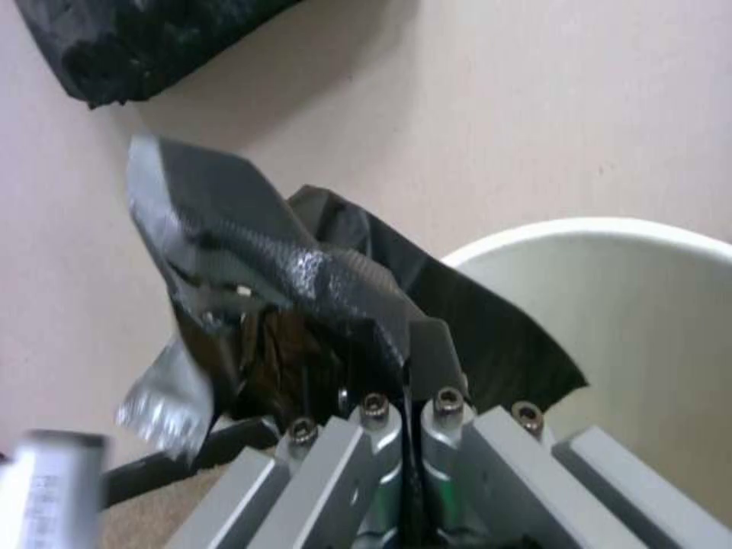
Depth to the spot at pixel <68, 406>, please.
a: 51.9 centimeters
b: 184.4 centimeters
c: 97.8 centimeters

a

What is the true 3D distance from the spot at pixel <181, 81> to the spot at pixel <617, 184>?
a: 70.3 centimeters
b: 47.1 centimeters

b

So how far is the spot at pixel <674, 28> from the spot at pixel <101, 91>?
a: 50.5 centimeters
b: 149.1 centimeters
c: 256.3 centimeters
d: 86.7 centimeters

a

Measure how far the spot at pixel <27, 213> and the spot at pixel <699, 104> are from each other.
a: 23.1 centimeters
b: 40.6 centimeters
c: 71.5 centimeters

c

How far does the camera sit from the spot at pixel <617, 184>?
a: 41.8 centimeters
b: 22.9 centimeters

a

